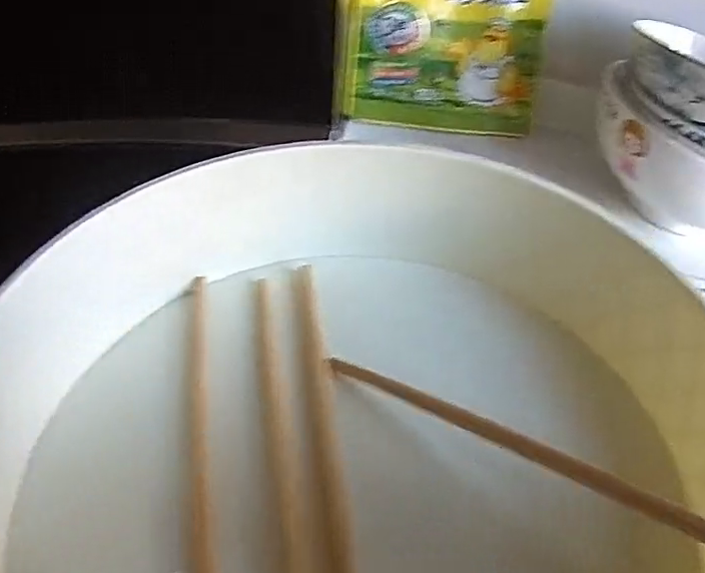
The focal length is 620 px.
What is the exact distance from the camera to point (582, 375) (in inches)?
9.59

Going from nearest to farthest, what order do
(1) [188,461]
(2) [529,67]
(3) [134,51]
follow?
(1) [188,461]
(3) [134,51]
(2) [529,67]

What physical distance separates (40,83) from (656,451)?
0.43 m

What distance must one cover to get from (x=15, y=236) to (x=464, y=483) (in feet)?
0.96

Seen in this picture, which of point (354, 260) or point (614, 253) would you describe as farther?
point (354, 260)

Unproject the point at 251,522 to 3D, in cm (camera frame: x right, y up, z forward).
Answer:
(-3.5, -7.9, 19.5)

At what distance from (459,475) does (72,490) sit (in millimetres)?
143

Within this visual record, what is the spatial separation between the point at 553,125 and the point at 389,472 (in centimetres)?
31.1

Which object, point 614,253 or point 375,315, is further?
point 375,315

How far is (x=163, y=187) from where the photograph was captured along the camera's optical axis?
0.23 metres

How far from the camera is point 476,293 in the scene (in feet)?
0.88

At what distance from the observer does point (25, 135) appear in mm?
403

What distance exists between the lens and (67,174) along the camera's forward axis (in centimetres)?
37.2

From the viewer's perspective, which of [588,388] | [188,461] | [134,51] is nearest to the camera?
[188,461]

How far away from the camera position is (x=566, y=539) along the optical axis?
7.69 inches

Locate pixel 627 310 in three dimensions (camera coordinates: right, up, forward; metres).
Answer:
(0.111, -0.006, 0.233)

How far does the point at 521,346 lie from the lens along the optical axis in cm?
25.1

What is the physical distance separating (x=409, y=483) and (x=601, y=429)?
84mm

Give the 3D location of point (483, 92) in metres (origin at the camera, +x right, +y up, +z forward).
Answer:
(0.084, 0.132, 0.390)

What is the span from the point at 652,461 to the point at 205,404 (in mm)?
178

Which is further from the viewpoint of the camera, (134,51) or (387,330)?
(134,51)

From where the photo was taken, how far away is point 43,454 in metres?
0.21

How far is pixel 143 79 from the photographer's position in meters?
0.37
